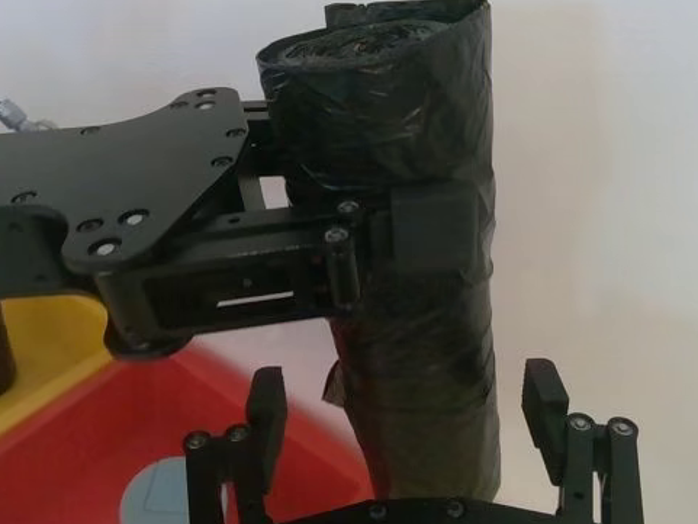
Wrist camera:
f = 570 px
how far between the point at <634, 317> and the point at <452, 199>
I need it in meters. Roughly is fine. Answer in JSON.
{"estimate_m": 0.15}
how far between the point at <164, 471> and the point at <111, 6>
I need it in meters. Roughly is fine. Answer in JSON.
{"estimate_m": 0.24}
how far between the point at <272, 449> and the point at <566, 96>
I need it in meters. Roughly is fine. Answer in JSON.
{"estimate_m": 0.15}
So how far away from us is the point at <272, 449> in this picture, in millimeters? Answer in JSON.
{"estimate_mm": 147}
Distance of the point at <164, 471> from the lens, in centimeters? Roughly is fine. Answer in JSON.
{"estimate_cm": 29}
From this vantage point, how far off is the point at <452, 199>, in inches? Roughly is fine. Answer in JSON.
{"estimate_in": 4}
